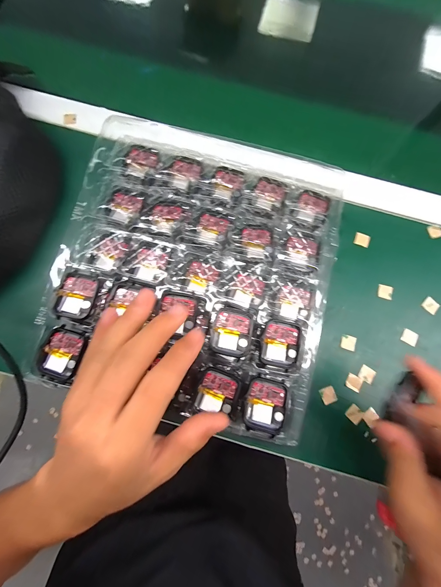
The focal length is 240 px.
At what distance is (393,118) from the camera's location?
0.665 meters

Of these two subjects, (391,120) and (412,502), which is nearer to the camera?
(412,502)

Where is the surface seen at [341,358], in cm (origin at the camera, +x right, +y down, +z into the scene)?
(13.2, 7.1, 26.2)

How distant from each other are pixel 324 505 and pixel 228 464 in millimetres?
797

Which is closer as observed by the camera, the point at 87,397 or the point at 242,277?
the point at 87,397

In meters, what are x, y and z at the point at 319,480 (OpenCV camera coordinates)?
(0.356, 0.675, 0.868)

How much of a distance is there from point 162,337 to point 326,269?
20.0 centimetres

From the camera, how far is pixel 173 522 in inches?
11.91

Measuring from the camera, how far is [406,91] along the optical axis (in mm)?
614

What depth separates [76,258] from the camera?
243 millimetres

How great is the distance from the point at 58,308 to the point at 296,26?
996mm

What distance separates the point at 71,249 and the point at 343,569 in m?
1.268

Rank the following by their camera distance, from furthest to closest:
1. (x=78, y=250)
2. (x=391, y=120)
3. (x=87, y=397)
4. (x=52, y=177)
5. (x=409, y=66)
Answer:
(x=391, y=120) > (x=409, y=66) > (x=52, y=177) > (x=78, y=250) > (x=87, y=397)

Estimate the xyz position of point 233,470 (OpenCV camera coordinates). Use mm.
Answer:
(20, 262, 354)

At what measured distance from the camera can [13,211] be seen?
0.792 ft

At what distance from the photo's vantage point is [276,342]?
0.227 metres

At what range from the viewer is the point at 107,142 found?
0.840 feet

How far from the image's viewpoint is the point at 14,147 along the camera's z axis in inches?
9.80

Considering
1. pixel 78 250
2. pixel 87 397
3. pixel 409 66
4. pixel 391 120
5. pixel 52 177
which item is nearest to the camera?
pixel 87 397

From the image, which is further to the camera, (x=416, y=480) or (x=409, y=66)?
(x=409, y=66)

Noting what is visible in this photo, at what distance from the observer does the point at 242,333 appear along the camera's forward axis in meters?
0.227

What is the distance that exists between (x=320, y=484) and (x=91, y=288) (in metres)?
1.059

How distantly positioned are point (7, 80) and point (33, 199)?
0.538 feet
